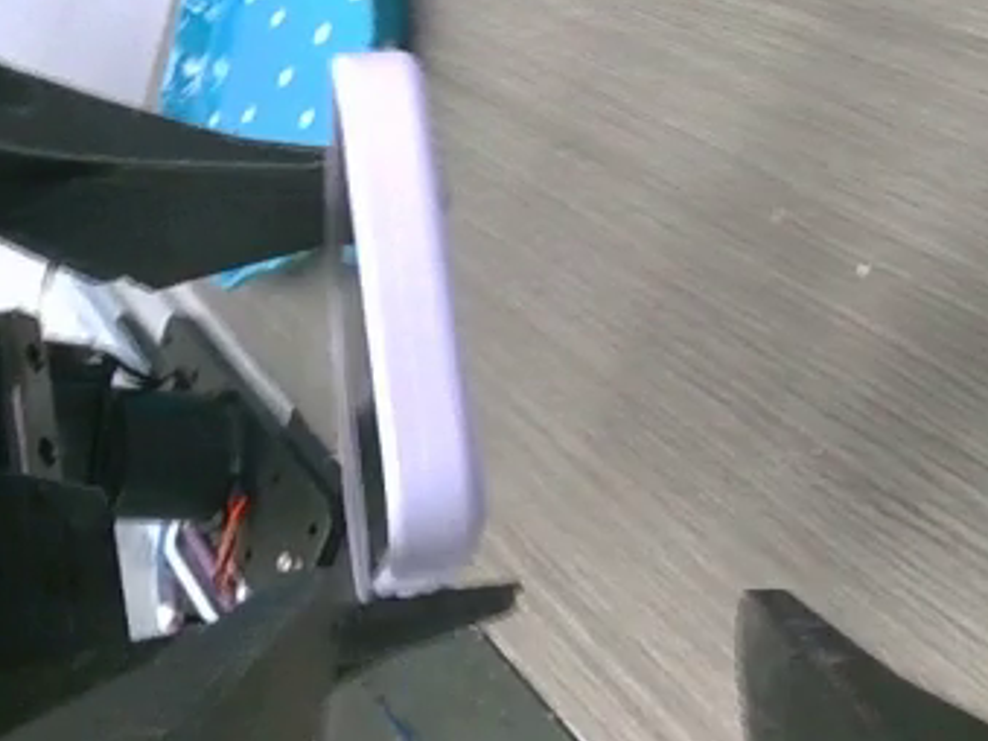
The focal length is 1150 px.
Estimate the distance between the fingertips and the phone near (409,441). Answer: 3 centimetres
